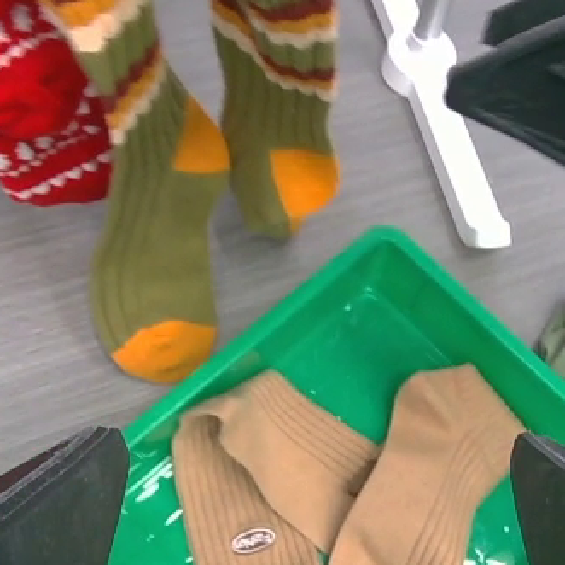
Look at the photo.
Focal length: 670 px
Operator: If the olive striped sock seen at (273, 12) were pushed straight toward the tan sock seen at (398, 550), which way would it move from the camera's view, right or left?
Robot: right
Operator: On a mirror-reversed display of this view, which side of the olive striped sock seen at (273, 12) would the tan sock seen at (398, 550) show up on, right or left?
Robot: left
Operator: Suppose a laser rangefinder on the camera measures both. Which reflection returns later, the olive striped sock seen at (273, 12) or the tan sock seen at (398, 550)?
Robot: the tan sock
